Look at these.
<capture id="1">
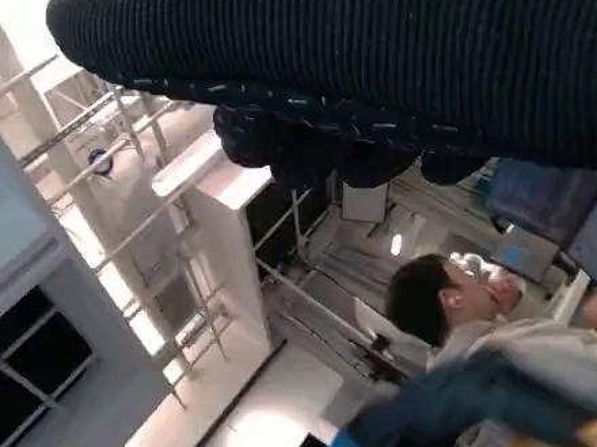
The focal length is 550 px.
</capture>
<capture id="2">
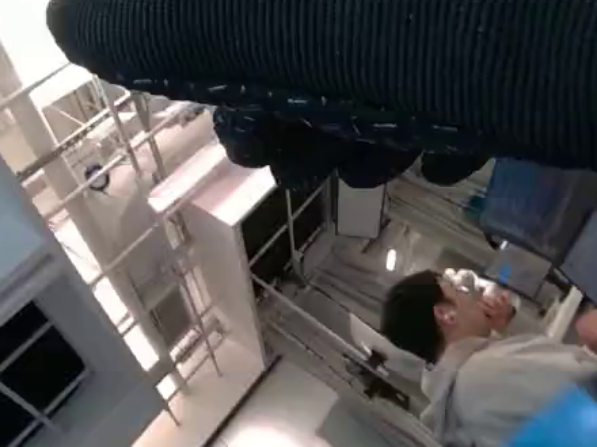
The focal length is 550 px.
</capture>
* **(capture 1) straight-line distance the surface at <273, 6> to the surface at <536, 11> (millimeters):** 33
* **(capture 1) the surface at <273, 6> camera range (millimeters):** 74
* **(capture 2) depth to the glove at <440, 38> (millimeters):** 65
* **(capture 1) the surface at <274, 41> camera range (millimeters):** 76
